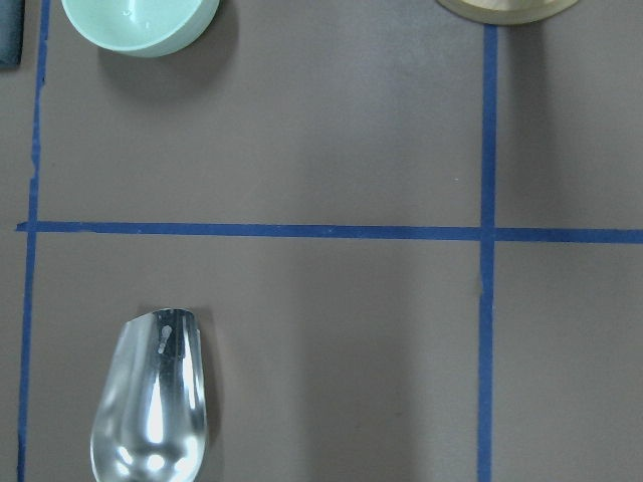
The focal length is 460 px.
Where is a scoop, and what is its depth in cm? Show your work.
Pixel: (151, 422)
Edges: (102, 395), (203, 395)
Apparent span = 203 − 102 = 101 px
Physical span ≈ 8.4 cm
Distance from the camera = focal length × physical span / apparent span = 460 × 8.4 / 101 = 38.3 cm
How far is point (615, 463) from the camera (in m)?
0.323
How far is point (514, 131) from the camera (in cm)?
34.6
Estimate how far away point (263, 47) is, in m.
0.389
